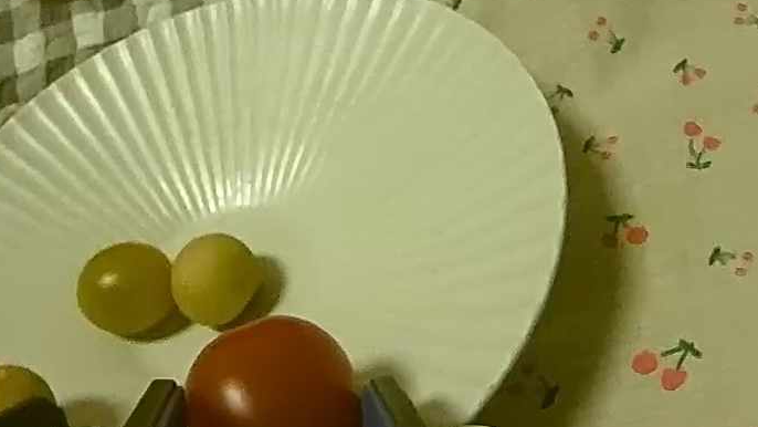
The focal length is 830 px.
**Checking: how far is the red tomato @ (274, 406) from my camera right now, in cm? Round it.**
14 centimetres

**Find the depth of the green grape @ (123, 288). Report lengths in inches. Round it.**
10 inches

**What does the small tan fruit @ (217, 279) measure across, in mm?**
26 millimetres

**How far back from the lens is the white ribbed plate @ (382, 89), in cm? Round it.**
26 centimetres

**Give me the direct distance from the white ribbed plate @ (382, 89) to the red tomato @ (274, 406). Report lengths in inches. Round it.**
6 inches

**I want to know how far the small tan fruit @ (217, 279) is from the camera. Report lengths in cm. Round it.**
24 centimetres

